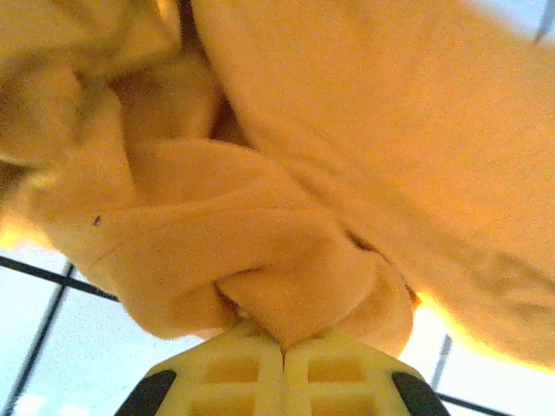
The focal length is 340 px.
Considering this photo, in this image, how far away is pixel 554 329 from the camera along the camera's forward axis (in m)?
0.193

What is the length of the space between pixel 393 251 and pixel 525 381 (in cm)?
12.9

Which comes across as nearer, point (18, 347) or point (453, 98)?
point (18, 347)

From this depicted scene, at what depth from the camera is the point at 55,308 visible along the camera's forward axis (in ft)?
0.498

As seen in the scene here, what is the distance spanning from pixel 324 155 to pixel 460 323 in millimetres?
116

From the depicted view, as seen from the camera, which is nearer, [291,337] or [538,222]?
[291,337]

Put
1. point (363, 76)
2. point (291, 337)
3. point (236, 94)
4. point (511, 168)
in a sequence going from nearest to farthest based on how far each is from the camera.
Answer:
point (291, 337)
point (236, 94)
point (363, 76)
point (511, 168)

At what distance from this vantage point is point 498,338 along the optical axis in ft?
0.612

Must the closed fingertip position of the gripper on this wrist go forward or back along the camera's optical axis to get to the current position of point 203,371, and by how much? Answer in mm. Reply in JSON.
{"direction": "back", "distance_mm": 28}

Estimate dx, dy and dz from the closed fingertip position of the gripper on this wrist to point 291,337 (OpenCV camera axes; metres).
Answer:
(0.002, -0.006, -0.018)

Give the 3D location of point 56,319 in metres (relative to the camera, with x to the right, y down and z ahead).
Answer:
(-0.098, 0.049, 0.152)

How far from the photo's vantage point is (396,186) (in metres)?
0.173

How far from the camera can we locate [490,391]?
0.199m

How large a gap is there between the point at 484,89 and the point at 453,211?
73 millimetres

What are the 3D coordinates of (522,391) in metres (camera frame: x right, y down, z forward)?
(0.148, 0.109, 0.204)

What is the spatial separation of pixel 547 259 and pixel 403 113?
0.389 ft

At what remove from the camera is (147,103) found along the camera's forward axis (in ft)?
0.458

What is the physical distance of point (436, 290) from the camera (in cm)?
17.6

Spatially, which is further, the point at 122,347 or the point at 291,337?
the point at 122,347

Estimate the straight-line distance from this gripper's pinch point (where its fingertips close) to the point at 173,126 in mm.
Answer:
93

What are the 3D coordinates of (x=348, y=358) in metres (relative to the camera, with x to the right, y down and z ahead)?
(0.015, 0.031, 0.071)

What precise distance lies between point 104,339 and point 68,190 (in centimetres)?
8.5

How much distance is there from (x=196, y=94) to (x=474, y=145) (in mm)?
152

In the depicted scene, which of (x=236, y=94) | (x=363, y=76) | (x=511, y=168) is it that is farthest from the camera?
(x=511, y=168)

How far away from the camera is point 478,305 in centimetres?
18.3

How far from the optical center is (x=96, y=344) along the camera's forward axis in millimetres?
155

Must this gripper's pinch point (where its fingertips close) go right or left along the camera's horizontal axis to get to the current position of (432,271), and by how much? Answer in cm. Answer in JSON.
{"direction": "right", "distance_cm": 7.9}
